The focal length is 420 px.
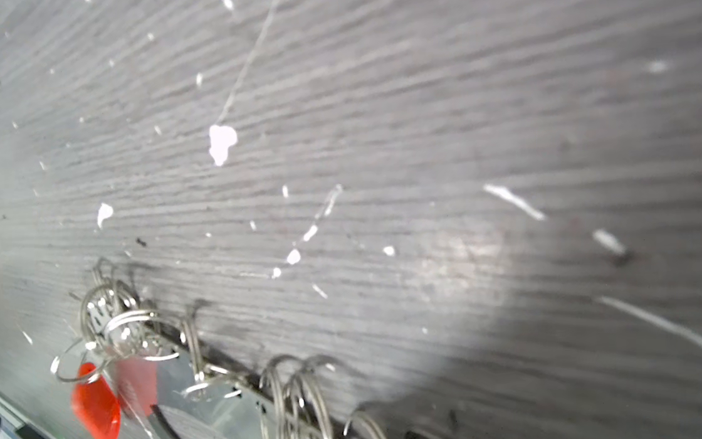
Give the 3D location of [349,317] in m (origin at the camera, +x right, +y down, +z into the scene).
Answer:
(0.000, 0.020, 0.091)

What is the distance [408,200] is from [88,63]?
0.318 ft

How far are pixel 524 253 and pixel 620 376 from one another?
22mm

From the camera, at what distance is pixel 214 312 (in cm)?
12.6

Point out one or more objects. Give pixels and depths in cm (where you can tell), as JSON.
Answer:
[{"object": "table", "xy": [516, 99], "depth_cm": 5.5}, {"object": "keyring", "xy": [296, 401]}]

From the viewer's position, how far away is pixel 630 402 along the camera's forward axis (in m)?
0.06

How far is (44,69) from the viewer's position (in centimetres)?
13.3

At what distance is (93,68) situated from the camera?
0.12 m

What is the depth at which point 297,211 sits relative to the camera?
0.09 m

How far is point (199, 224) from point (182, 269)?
0.83 inches

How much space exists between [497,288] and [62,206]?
16.3 cm

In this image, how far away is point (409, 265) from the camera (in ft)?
0.25

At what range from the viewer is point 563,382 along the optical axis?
64 millimetres

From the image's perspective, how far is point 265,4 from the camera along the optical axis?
0.07 m

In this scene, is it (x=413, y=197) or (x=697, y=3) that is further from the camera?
(x=413, y=197)

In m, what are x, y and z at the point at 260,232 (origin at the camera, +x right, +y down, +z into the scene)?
(-0.020, 0.003, 0.099)

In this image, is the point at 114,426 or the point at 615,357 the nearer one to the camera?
the point at 615,357

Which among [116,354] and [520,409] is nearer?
[520,409]
